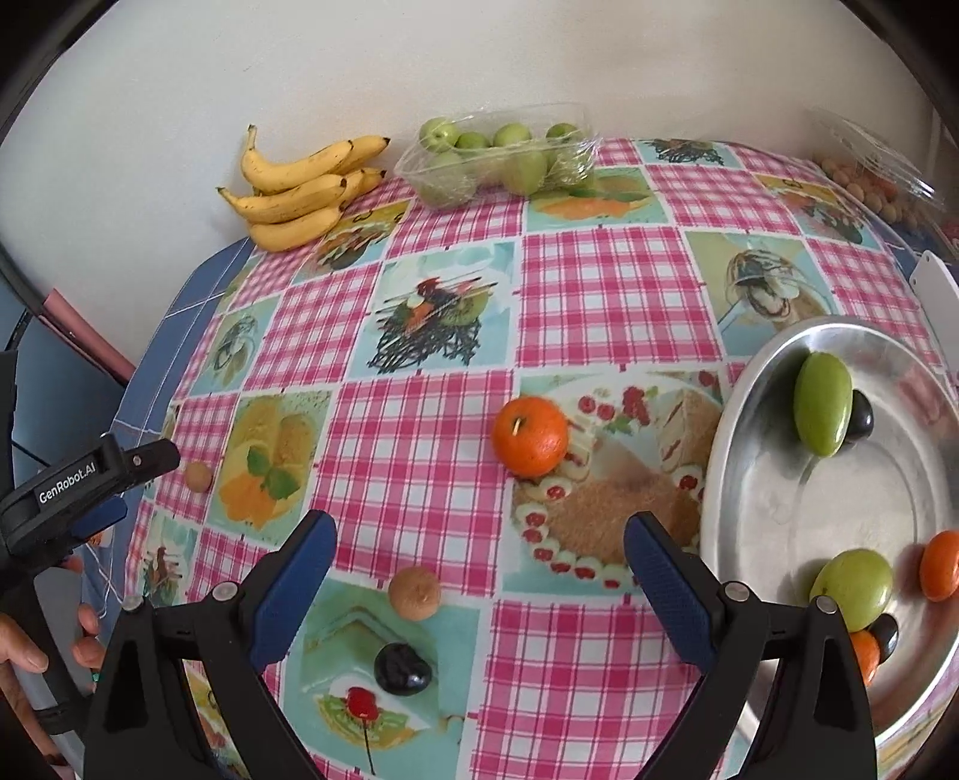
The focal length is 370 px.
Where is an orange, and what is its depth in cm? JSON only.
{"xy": [529, 435], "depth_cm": 15.7}
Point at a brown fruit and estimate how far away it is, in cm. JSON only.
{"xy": [199, 475], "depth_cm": 23.4}
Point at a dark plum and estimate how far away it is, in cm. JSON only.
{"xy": [401, 668], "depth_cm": 13.1}
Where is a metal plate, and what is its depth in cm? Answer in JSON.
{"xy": [780, 540], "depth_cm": 12.2}
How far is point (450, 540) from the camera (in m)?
0.174
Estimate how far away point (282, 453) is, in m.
0.233
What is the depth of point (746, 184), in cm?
22.9
